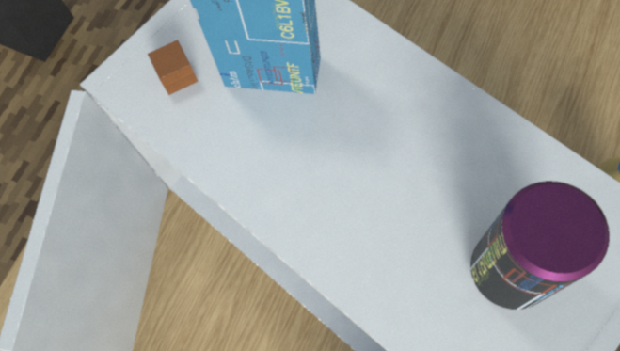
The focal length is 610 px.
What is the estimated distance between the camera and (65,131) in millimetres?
570

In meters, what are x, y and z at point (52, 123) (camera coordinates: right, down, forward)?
(-0.749, -0.150, 1.779)

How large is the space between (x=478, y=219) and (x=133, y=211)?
412 millimetres

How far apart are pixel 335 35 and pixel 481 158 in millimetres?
181

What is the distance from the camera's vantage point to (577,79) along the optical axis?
2.824ft

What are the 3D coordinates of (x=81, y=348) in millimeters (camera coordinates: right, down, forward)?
(-235, 178, 625)

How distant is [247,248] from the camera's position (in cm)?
78.9

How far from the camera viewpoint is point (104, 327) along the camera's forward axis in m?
0.677

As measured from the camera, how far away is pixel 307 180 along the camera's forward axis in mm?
536

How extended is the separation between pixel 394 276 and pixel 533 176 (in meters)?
0.148

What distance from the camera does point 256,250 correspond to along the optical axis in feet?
2.582

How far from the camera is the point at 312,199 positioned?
52.9 cm

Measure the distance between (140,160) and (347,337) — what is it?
12.97 inches

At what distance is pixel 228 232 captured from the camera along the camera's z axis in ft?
2.620

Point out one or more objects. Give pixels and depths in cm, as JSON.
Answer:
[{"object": "cube", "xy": [172, 67], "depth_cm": 55.1}, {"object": "can", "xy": [539, 245], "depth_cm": 37.9}]
